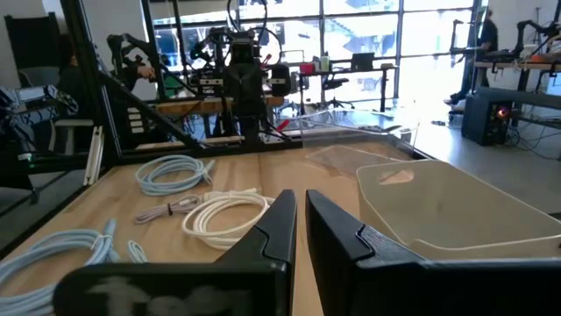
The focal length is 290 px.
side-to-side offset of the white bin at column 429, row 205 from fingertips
It comes to 8.5 inches to the right.

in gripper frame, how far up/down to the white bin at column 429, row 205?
It's 6.4 inches down.

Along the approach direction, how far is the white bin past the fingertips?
11.0 inches in the pointing direction.

